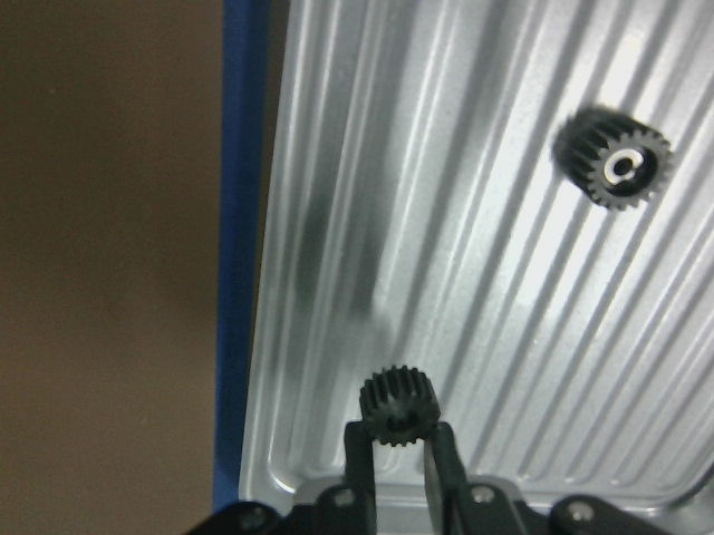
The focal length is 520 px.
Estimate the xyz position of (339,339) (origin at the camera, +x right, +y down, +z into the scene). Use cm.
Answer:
(-0.6, 2.2, 16.1)

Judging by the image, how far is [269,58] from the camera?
0.395ft

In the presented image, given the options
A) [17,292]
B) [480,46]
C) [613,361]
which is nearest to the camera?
[480,46]

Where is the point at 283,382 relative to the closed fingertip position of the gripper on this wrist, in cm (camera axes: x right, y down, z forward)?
(-3.6, -2.0, 0.8)

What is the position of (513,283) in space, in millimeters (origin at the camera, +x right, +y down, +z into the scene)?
(46, 5, 156)

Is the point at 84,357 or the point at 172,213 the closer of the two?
the point at 172,213

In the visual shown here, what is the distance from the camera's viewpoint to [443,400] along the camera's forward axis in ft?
0.584

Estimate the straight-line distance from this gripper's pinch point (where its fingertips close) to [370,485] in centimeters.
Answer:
4.0

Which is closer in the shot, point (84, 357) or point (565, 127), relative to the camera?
point (565, 127)

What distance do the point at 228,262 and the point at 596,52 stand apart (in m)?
0.109

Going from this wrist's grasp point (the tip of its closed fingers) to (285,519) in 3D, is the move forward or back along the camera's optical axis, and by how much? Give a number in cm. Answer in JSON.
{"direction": "back", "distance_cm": 4.7}

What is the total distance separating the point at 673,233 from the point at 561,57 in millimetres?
65

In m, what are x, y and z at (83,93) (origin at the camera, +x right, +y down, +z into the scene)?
(-0.064, -0.041, 0.121)

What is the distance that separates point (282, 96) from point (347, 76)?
16mm

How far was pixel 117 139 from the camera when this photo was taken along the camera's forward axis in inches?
4.99

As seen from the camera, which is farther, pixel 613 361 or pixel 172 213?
pixel 613 361

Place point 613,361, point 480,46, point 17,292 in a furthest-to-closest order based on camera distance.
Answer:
point 613,361 → point 17,292 → point 480,46

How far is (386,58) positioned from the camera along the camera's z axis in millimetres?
121

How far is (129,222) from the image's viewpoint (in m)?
0.138

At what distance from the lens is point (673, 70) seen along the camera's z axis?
0.419ft

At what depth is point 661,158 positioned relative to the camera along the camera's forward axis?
0.411ft

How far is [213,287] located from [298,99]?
0.195 ft

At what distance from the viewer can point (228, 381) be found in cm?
16.8

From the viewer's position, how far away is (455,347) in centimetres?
16.6

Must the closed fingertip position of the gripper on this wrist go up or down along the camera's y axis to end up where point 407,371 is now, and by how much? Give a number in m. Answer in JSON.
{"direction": "up", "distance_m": 0.026}

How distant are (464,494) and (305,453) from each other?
0.277 ft
